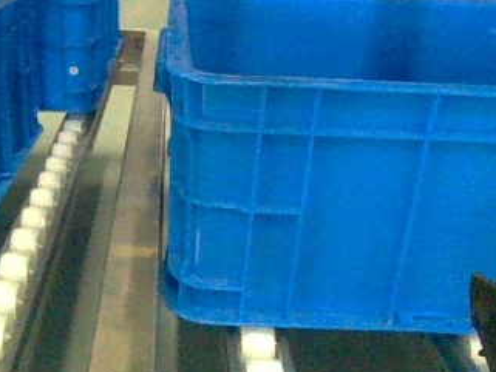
From this vantage point, how far off is the box seen at <413, 167>? (Unit: cm) Leave out the unit.
Answer:
33.8
Is the target, the box seen at <413, 167>, left or right of where the fingers are?
Answer:
right
